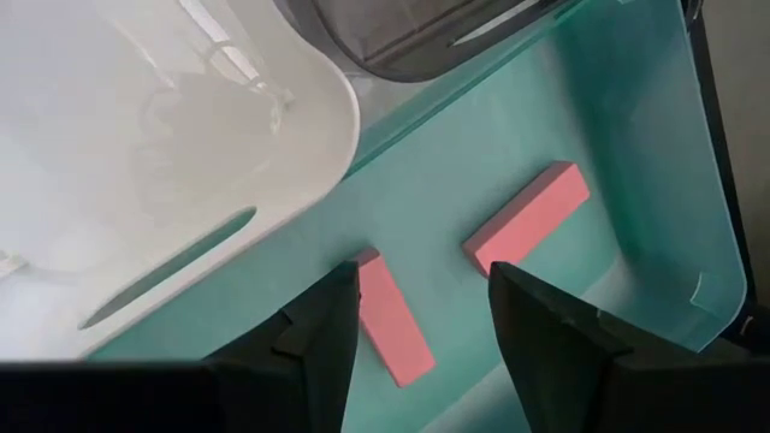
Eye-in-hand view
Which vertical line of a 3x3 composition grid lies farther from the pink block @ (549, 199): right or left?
Left

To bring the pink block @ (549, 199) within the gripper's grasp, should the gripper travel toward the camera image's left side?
No

